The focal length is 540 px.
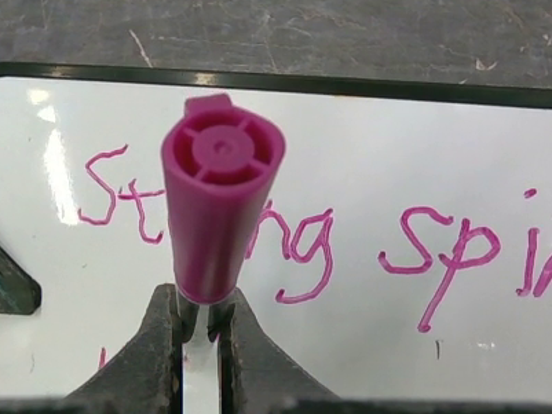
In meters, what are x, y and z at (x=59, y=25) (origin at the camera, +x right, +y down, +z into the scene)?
(-0.170, -0.143, 0.412)

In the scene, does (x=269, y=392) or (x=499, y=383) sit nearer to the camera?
(x=269, y=392)

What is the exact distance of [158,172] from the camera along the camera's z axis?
7.68 inches

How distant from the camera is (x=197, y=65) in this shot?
37.6 cm

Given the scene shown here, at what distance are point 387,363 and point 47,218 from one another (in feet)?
0.464

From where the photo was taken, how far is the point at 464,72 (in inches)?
13.65

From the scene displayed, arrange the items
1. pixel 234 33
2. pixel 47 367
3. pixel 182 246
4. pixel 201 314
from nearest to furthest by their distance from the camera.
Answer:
pixel 182 246 < pixel 201 314 < pixel 47 367 < pixel 234 33

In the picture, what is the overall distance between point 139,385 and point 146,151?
125 mm

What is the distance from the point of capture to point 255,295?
0.637 ft

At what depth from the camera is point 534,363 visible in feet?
0.577

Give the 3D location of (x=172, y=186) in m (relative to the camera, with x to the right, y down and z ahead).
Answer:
(-0.012, -0.002, 0.062)

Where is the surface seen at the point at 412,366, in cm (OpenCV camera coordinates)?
(4.6, 5.4, 18.5)

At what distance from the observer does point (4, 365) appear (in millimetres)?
228

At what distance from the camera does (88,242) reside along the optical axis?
0.207 metres

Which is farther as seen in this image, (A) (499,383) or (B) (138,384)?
(A) (499,383)

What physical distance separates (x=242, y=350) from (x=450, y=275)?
0.322ft

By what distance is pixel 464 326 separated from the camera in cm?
17.9

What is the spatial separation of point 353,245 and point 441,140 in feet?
0.140

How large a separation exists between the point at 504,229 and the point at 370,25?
23.6 cm

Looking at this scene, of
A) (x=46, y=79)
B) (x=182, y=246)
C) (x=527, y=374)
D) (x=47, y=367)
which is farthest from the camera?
(x=47, y=367)

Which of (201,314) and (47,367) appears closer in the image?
(201,314)

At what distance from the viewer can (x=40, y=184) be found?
0.208 meters
